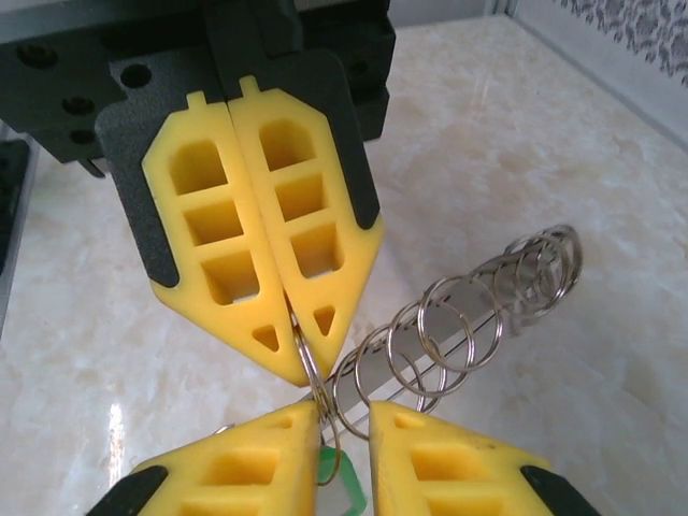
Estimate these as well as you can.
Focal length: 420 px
The spot at column 83, row 321 is at a depth of 33.7 centimetres.
The scene depth at the spot at column 285, row 138 is 9.2 centimetres.
Relative to the camera, the spot at column 440, row 114 sits at a depth of 52.3 centimetres.
Out of the spot at column 15, row 197 and the spot at column 273, row 243, closest to the camera is the spot at column 273, row 243.
The z-distance from the camera to the spot at column 641, row 278 is 36.8 centimetres.
The distance from the camera to the spot at column 393, row 239 is 39.5 centimetres.
